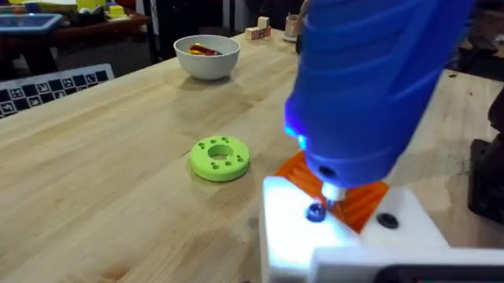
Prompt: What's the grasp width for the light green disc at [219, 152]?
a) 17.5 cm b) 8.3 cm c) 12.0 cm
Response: b

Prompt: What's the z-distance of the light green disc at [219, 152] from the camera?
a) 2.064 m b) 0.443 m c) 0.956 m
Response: b

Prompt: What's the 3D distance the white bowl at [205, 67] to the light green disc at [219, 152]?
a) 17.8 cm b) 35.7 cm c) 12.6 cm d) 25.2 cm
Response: d

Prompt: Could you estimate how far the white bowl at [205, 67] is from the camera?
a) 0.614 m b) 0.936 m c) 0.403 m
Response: a

